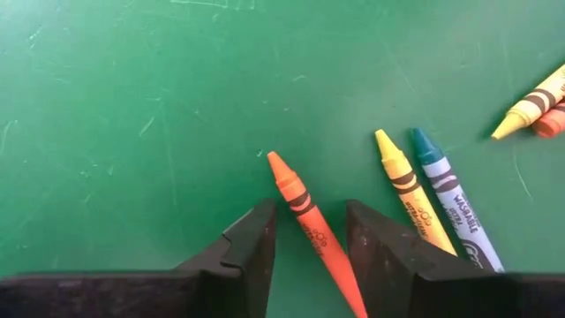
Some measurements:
> A tight bounding box around the orange crayon at pixel [319, 232] must grow to also include the blue crayon at pixel [436, 166]. Which side edge has to be pushed outward, the right or left one?
right
> If you trim the photo inward from its right edge, which gets cut off first, the blue crayon at pixel [436, 166] or the orange crayon at pixel [319, 232]?
the blue crayon
> With y measured upward from the image's bottom edge, which of the yellow crayon at pixel [399, 170] or the orange crayon at pixel [319, 232] comes first when sorting by y ascending?
the orange crayon
